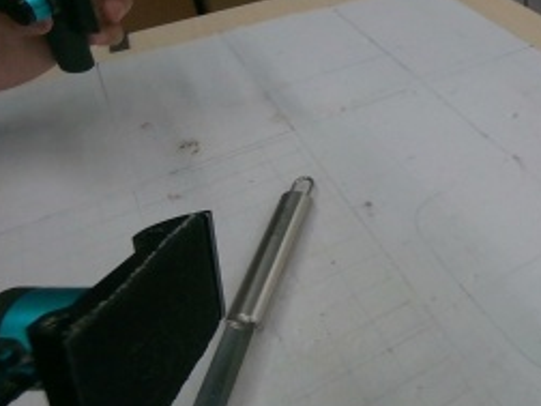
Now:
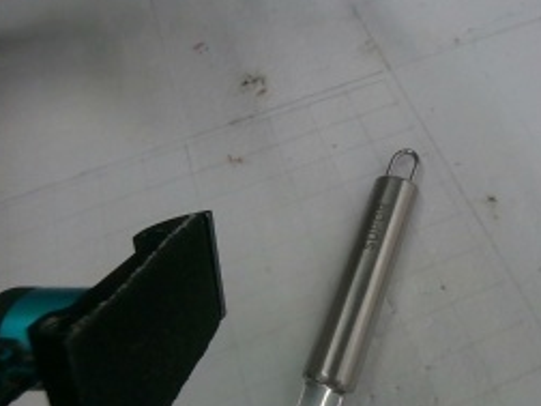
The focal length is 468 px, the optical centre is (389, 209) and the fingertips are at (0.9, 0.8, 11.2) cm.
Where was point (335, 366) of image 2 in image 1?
[251, 309]
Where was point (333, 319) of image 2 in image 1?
[249, 281]
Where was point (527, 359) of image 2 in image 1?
[394, 300]
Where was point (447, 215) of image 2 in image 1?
[336, 217]
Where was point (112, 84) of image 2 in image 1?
[73, 156]
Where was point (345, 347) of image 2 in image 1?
[258, 297]
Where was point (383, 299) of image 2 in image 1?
[287, 269]
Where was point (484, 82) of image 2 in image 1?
[362, 133]
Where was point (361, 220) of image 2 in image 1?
[270, 221]
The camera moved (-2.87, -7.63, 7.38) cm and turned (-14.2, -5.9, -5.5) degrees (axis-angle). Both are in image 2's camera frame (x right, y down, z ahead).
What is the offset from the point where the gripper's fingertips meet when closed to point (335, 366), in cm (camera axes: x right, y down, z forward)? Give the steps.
Match in image 1: (251, 309)
Lens distortion: small
Without the rotation = (251, 309) rotated by (14.2, 5.9, 5.5) degrees = (301, 180)
Parallax in y = 180 - 366 = -186 px
Pixels from centre = 180 - 209 = -29 px
Depth = (focal length · move down - pixels from centre · move ahead) / parallax = (468 · (-7.63) - (-29) · 7.38) / (-186) = (-3570.84 - (-214.02)) / (-186) = -3356.82 / (-186) = 18.0 cm
Right of the camera = (x - centre x) · depth / focal length = (335 - 389) · 18.0 / 468 = -2.1 cm
Down from the camera = (y - centre y) · depth / focal length = (366 - 209) · 18.0 / 468 = 6.0 cm
Offset = (right, down, depth) - fingertips = (-2.1, 6.0, 18.0) - (0.9, 0.8, 11.2) = (-3.0, 5.2, 6.8) cm
If I closed now, would that point be between the fingertips? no
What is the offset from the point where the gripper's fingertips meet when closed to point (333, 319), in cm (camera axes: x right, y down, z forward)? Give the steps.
Match in image 1: (249, 281)
Lens distortion: small
Without the rotation = (249, 281) rotated by (14.2, 5.9, 5.5) degrees = (300, 153)
Parallax in y = 153 - 319 = -166 px
Pixels from centre = 153 - 209 = -56 px
Depth = (focal length · move down - pixels from centre · move ahead) / parallax = (468 · (-7.63) - (-56) · 7.38) / (-166) = (-3570.84 - (-413.28)) / (-166) = -3157.56 / (-166) = 19.0 cm
Right of the camera = (x - centre x) · depth / focal length = (333 - 389) · 19.0 / 468 = -2.3 cm
Down from the camera = (y - centre y) · depth / focal length = (319 - 209) · 19.0 / 468 = 4.5 cm
Offset = (right, down, depth) - fingertips = (-2.3, 4.5, 19.0) - (0.9, 0.8, 11.2) = (-3.2, 3.7, 7.8) cm
If I closed now, would that point be between the fingertips? no
